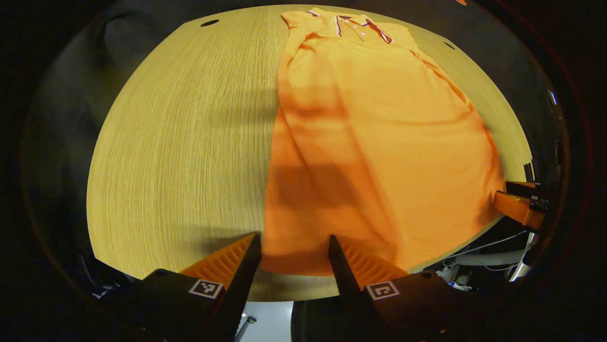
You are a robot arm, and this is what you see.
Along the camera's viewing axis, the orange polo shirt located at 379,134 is 15.8cm out.
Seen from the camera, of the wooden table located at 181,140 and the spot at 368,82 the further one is the spot at 368,82.
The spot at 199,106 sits 16.2cm from the camera.
